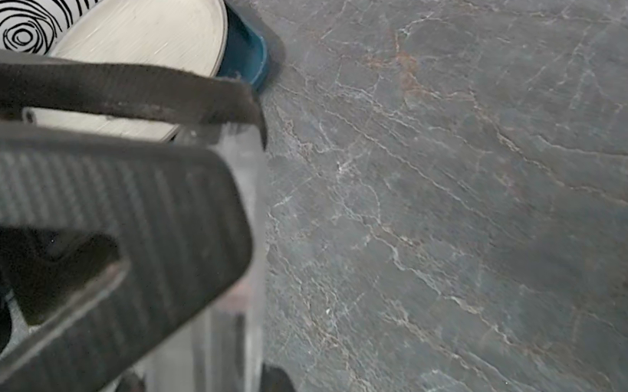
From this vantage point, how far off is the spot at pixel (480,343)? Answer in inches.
Close to 10.5 inches.
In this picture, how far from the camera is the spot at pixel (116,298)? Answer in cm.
Around 6.2 centimeters.
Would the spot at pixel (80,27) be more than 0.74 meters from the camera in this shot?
no
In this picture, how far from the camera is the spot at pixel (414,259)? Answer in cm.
28.9 centimeters from the camera.
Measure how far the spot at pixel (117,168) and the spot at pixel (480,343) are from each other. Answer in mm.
The distance is about 236 millimeters.
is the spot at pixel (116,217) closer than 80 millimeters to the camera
yes
